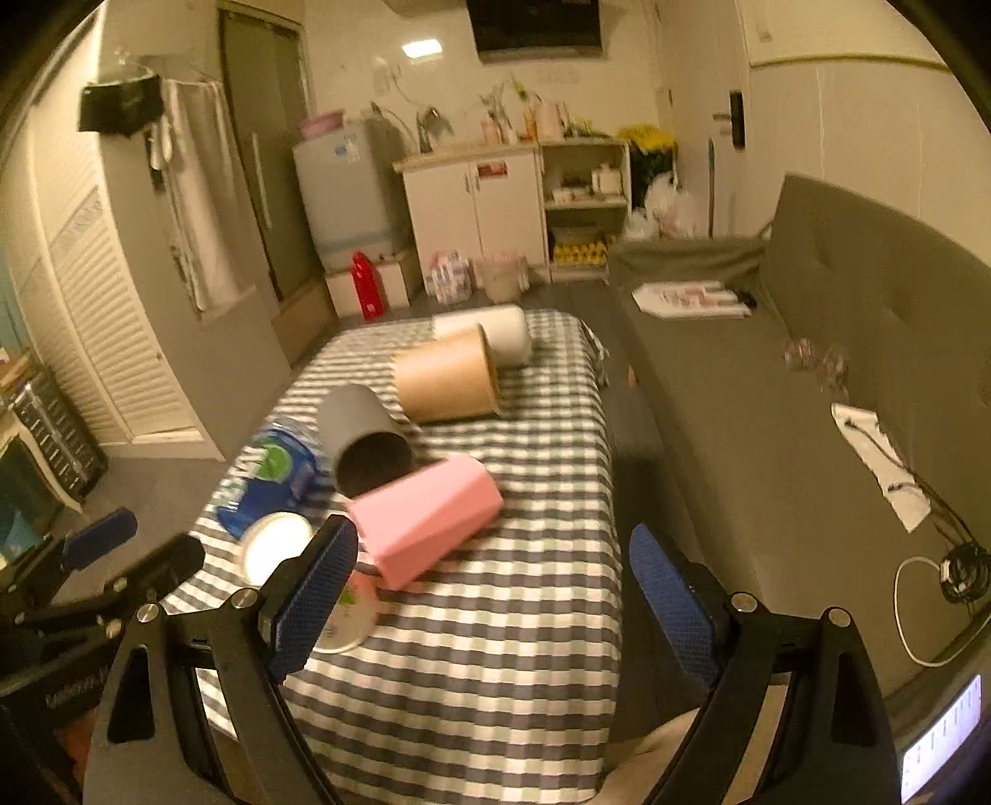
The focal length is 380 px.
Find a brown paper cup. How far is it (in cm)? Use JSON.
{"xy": [445, 378], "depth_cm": 33.6}
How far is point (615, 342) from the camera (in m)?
1.454
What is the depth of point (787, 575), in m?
0.371
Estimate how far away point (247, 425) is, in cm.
132.7
